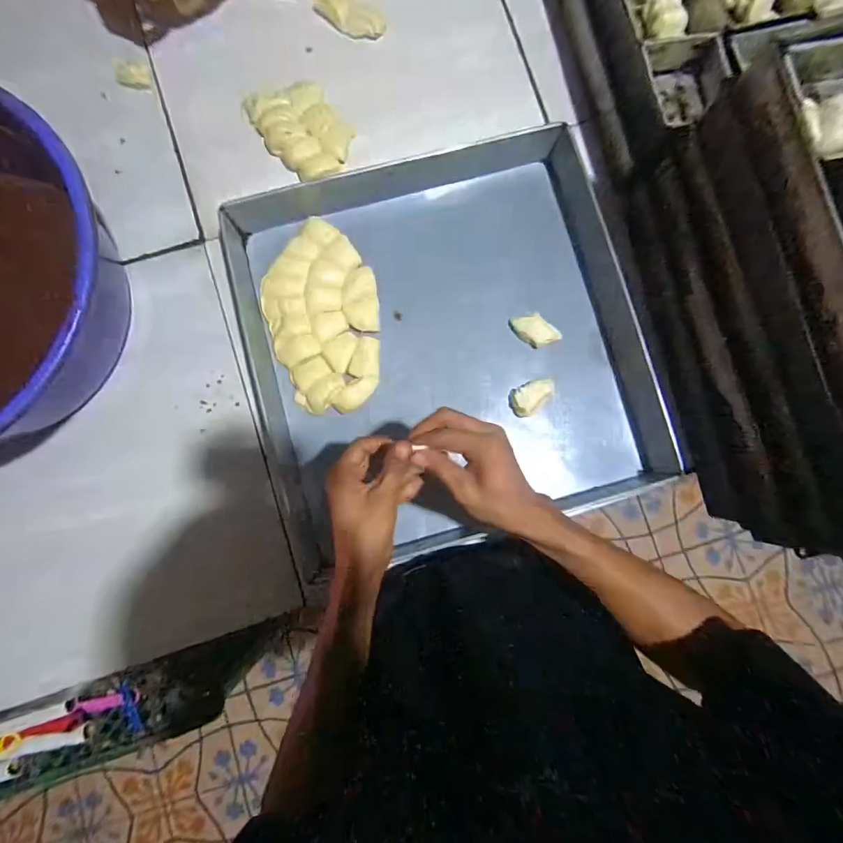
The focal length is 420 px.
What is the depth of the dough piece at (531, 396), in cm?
54.3
